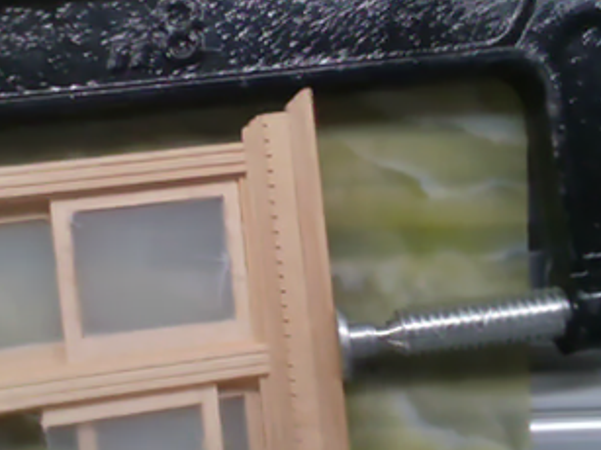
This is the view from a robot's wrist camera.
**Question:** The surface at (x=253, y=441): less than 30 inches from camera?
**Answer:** yes

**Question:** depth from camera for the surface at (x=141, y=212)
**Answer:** 10.6 inches

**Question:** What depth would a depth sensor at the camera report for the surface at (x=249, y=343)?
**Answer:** 10.6 inches

